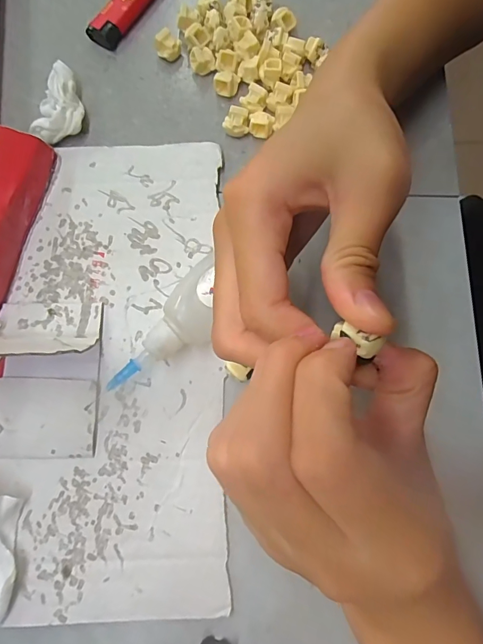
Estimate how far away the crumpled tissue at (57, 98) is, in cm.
24.6
